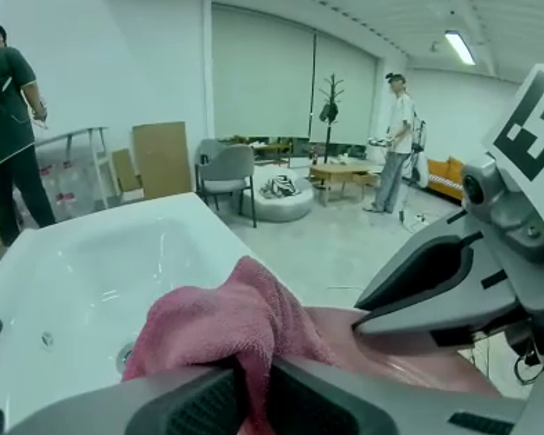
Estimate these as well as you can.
the cloth at <221, 318> depth (feet) = 0.3
real distance the spot at <205, 136> to the spot at <348, 113> (feet) = 10.0
depth of the spot at <416, 206> (feet) = 11.0
